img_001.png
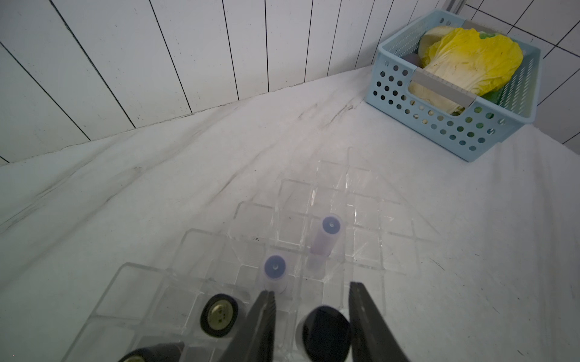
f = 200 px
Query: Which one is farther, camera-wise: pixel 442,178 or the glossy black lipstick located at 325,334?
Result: Pixel 442,178.
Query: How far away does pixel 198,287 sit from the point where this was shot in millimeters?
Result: 175 mm, roughly.
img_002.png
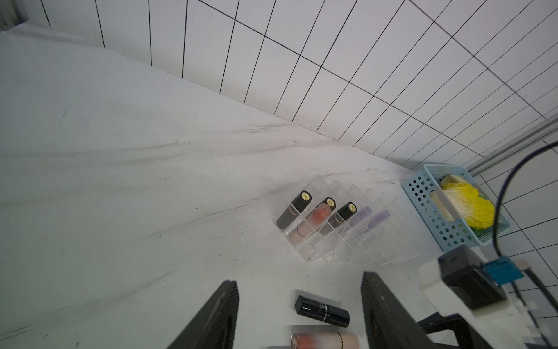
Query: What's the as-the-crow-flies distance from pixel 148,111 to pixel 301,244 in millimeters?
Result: Best guess: 320 mm.
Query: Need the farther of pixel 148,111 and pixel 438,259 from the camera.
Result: I think pixel 148,111.
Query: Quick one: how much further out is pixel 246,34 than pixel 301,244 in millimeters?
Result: The gap is 67 mm.
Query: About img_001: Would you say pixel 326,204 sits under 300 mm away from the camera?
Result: yes
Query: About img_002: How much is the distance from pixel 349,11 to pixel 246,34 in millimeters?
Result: Looks like 192 mm.
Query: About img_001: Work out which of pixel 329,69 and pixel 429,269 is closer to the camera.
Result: That's pixel 429,269.
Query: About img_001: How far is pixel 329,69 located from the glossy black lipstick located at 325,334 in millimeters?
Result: Around 426 mm, point to point.
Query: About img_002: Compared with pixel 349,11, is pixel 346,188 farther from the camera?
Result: yes
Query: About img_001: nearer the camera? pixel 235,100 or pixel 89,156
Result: Pixel 89,156 sits closer.
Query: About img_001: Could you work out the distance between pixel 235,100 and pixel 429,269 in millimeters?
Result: It comes to 347 mm.
